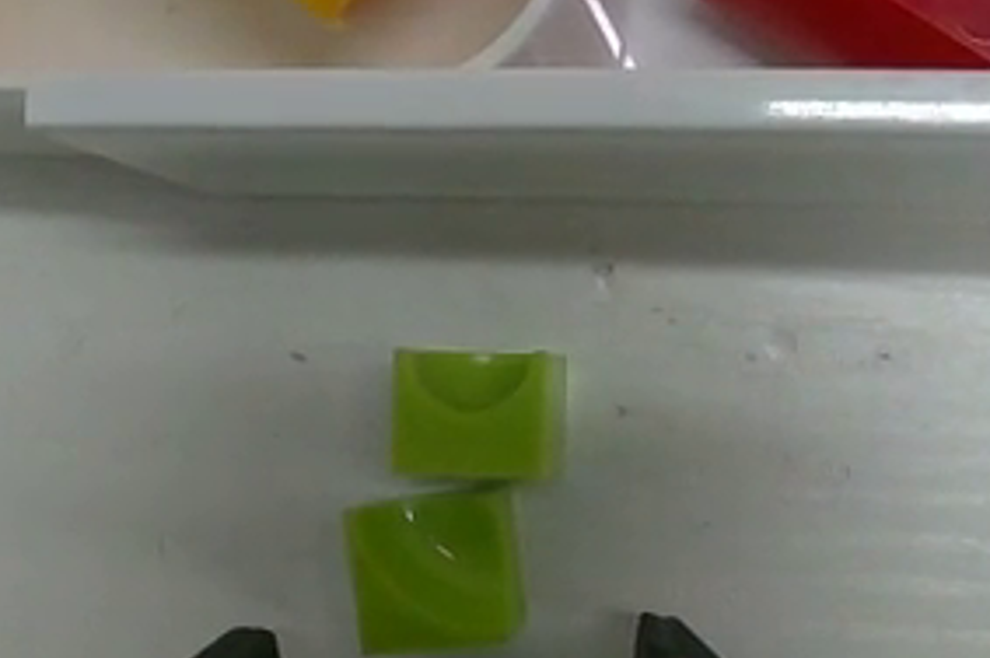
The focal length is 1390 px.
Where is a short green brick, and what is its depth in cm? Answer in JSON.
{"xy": [477, 414], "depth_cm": 13.9}
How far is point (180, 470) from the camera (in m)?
0.161
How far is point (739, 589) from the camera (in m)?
0.151
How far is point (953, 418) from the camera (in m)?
0.146
